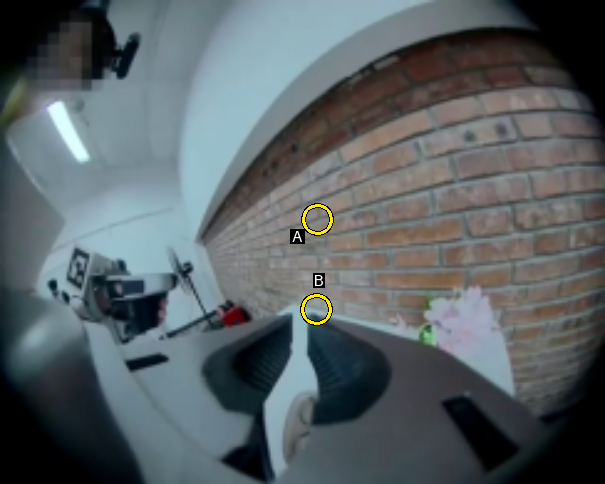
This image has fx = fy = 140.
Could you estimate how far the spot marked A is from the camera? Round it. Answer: Roughly 46 cm
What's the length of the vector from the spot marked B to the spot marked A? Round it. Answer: Roughly 38 cm
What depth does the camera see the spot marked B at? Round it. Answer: Roughly 58 cm
